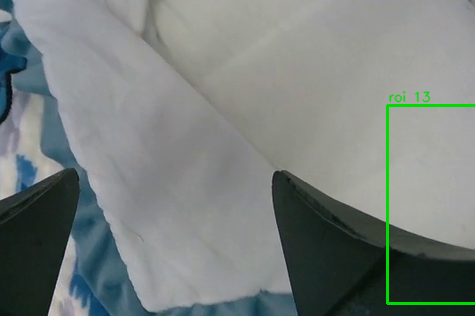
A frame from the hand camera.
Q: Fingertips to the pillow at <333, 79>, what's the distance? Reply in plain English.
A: The pillow at <333, 79> sits 16.1 centimeters from the gripper's fingertips.
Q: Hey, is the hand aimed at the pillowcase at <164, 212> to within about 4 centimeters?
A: no
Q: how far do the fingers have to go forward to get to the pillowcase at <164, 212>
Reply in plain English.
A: The axial distance from the jaws to the pillowcase at <164, 212> is 3.6 centimeters.
